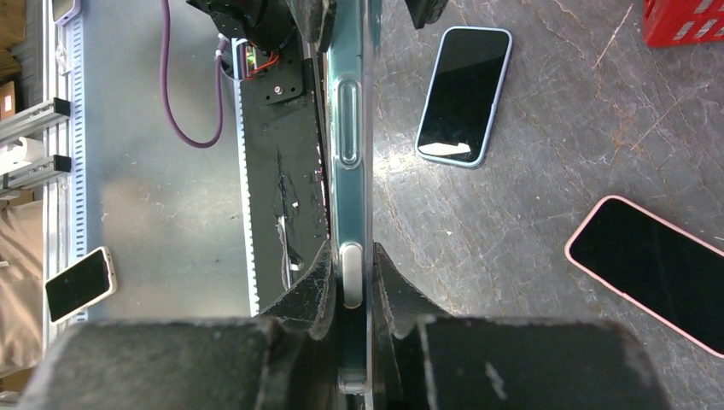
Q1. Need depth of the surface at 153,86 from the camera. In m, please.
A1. Maybe 0.602 m.

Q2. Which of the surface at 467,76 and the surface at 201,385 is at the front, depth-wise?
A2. It's the surface at 201,385.

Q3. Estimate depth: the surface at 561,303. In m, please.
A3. Estimated at 0.359 m.

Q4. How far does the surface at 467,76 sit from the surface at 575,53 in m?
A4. My estimate is 0.107 m.

